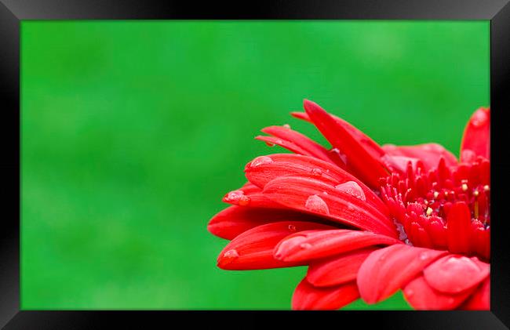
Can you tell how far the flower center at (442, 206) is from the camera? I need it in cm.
25.7 cm
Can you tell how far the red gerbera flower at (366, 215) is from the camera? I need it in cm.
23.1 cm
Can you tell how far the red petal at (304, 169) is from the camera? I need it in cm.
23.7 cm
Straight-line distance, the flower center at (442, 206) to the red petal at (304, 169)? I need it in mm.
43 mm
